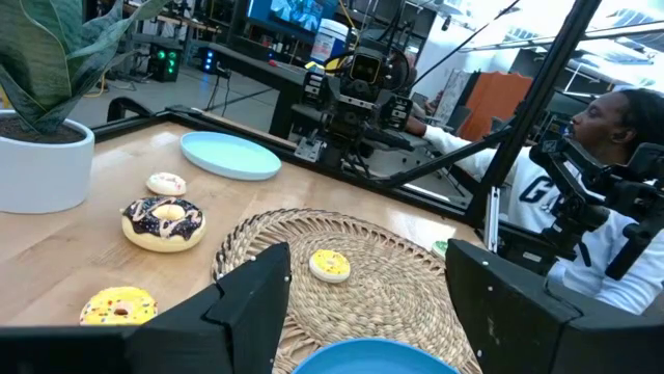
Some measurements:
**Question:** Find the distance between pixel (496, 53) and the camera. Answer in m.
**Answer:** 4.382

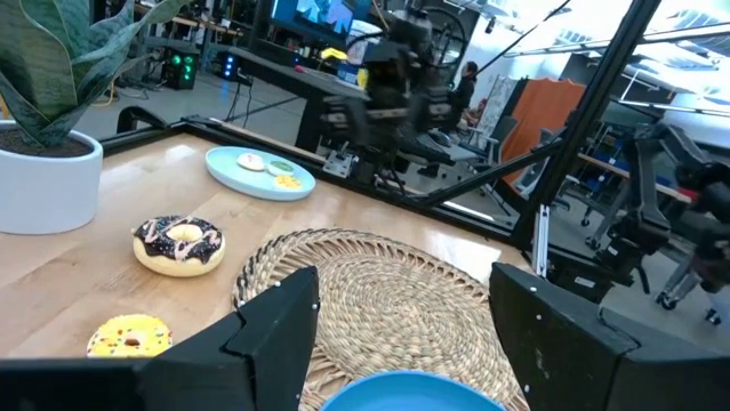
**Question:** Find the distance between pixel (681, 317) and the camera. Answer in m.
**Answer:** 3.051

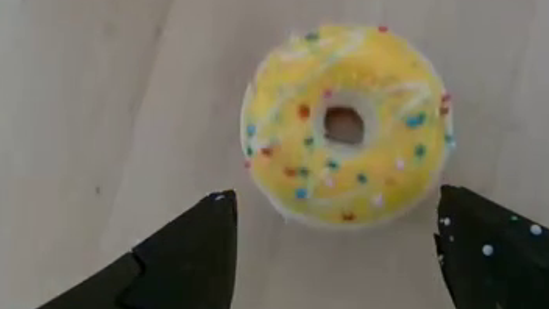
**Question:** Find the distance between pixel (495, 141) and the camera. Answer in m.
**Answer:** 0.122

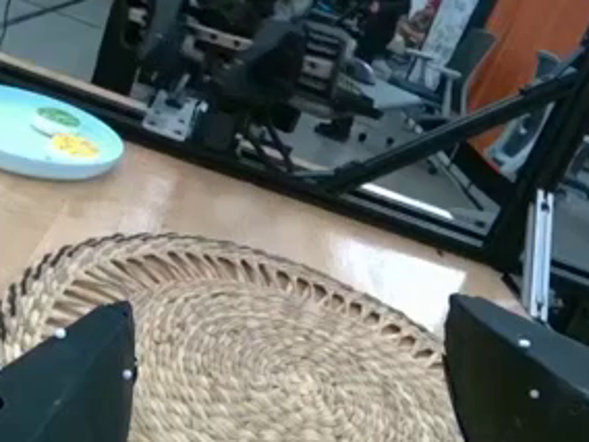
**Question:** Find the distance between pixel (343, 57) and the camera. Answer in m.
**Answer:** 0.482

